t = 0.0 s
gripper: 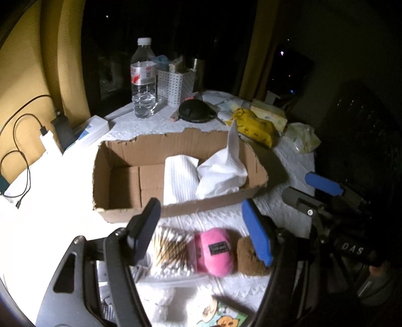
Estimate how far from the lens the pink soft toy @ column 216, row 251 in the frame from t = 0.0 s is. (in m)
0.175 meters
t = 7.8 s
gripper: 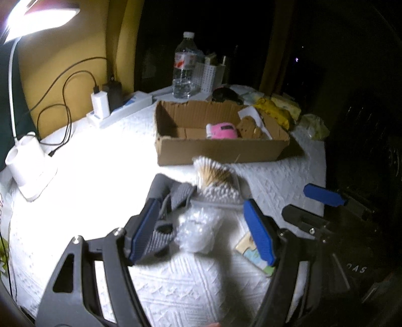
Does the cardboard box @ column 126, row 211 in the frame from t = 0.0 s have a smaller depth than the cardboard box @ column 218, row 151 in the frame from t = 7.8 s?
yep
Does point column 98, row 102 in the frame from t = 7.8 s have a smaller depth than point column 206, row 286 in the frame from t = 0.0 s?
nope
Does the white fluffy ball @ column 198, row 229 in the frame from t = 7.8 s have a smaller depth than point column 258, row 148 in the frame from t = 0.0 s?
yep
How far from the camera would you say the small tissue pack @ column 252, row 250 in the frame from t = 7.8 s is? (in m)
0.158 meters
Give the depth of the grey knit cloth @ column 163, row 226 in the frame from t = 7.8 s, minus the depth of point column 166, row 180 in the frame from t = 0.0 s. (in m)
-0.092 meters
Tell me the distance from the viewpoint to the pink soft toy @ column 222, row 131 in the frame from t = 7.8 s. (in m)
0.299 meters
